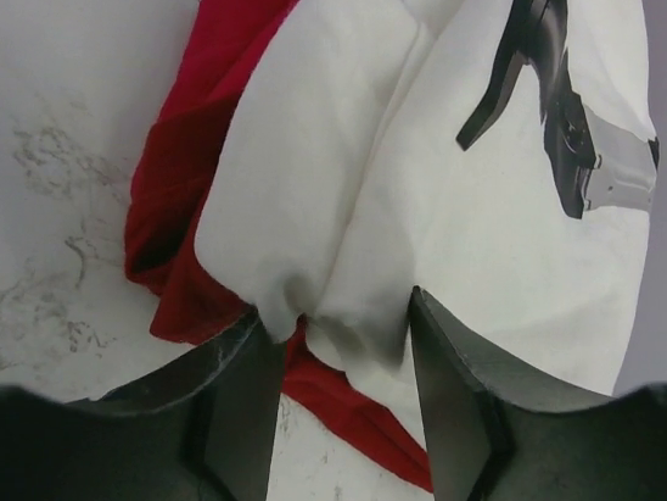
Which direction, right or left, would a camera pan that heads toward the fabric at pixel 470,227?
right
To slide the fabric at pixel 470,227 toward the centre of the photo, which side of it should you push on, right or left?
right
